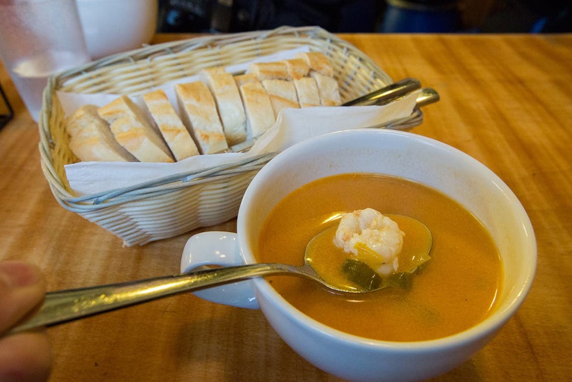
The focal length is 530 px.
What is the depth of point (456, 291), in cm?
22.7
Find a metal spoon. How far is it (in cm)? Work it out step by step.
Pixel: (170, 286)
Edges: (11, 331), (429, 244)
Apparent span = sqrt((429 - 11)^2 + (331 - 244)^2) = 427 px
Actual span ≈ 15.4 cm
Distance from the camera = focal length * actual span / apparent span = 530 * 15.4 / 427 = 19.1 cm
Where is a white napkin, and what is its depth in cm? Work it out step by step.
Pixel: (267, 142)
Edges: (70, 186), (415, 100)
Apparent span = sqrt((415 - 70)^2 + (186 - 100)^2) = 356 px
Actual span ≈ 19.8 cm
Distance from the camera = focal length * actual span / apparent span = 530 * 19.8 / 356 = 29.5 cm
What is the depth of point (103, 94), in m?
0.373
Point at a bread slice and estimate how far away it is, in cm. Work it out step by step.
Pixel: (227, 104)
Edges: (216, 71), (240, 142)
Apparent span = sqrt((240 - 216)^2 + (142 - 71)^2) = 75 px
Actual span ≈ 5.0 cm
Distance from the camera = focal length * actual span / apparent span = 530 * 5.0 / 75 = 35.3 cm
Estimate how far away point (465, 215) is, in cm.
25.6
